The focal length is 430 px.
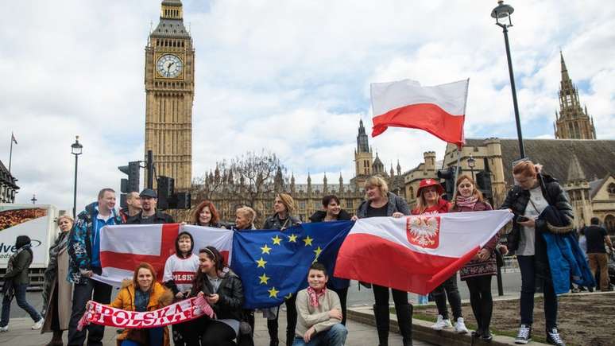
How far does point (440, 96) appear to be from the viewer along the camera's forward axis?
6.95m

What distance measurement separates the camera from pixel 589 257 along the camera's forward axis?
456 inches

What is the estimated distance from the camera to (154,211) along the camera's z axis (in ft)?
22.0

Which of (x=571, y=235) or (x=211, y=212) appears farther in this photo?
(x=211, y=212)

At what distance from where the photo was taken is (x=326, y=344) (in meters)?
4.49

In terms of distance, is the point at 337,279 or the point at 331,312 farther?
the point at 337,279

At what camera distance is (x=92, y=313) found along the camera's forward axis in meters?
4.82

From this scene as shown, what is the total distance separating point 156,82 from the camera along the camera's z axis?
3123 inches

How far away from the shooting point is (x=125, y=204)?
39.5 feet

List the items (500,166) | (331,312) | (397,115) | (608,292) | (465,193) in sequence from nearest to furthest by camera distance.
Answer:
(331,312)
(465,193)
(397,115)
(608,292)
(500,166)

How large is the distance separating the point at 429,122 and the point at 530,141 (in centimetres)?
5930

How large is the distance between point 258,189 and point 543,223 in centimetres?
3157

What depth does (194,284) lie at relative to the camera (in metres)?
5.06

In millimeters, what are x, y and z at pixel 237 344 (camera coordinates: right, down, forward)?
(-809, 1964, 4926)

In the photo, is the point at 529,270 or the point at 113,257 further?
the point at 113,257

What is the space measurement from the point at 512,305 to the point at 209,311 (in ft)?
20.4

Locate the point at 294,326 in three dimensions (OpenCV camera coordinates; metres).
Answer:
(-0.18, 2.10, 5.88)

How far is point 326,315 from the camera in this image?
4453 millimetres

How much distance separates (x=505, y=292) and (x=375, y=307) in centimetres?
1038

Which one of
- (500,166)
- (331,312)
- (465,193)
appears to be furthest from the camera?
(500,166)

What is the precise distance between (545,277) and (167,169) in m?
78.3

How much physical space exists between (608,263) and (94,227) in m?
13.8

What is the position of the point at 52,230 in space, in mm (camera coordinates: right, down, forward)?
(-11432, 2560, 19172)
